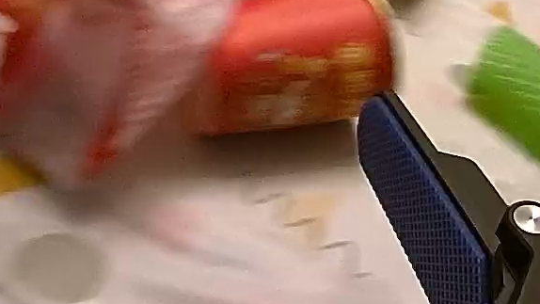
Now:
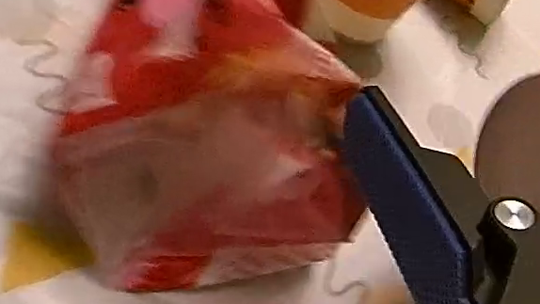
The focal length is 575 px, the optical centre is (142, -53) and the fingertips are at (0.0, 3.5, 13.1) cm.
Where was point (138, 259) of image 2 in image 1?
[83, 175]
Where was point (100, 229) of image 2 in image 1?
[52, 157]
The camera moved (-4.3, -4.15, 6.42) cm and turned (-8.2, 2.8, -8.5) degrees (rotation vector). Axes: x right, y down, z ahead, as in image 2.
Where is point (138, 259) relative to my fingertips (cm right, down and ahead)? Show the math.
Match in image 1: (83, 175)
Lens distortion: too large to triangulate
Depth ≈ 14.3 cm
Right of the camera ≈ -0.1 cm
Down from the camera ≈ 8.7 cm
Offset = (right, down, depth) − fingertips = (-0.1, 8.7, 14.3) − (0.0, 3.5, 13.1) = (-0.1, 5.2, 1.2) cm
Between the fingers? no
